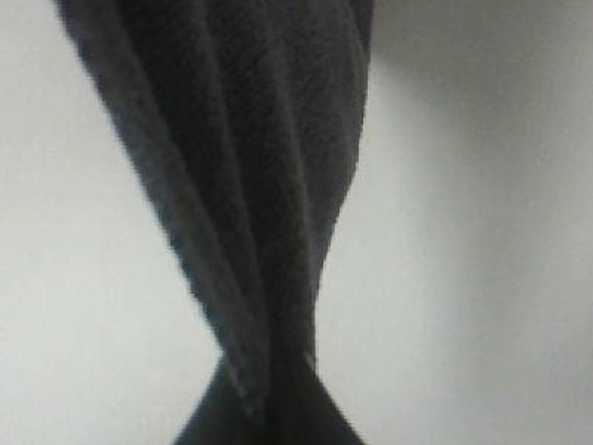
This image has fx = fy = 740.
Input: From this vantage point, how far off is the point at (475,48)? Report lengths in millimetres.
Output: 255 mm
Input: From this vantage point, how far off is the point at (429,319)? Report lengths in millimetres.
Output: 250 mm
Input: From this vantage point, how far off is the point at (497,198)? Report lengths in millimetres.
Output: 249 mm
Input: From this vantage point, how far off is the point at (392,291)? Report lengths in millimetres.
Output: 254 mm
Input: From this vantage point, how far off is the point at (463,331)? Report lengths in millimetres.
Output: 248 mm
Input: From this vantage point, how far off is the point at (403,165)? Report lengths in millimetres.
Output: 256 mm
